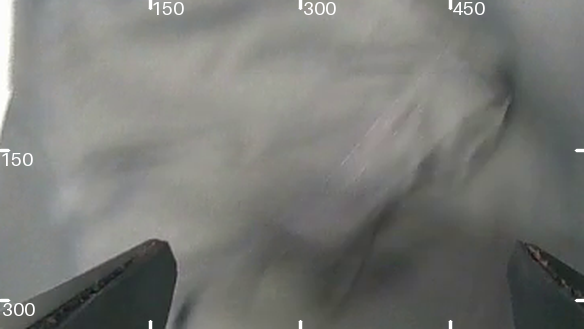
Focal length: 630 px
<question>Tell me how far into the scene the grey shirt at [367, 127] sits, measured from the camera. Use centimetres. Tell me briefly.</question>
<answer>From the lens, the grey shirt at [367, 127] is about 19.5 cm away.</answer>
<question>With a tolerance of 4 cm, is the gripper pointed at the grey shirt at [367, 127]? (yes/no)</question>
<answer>Yes.</answer>
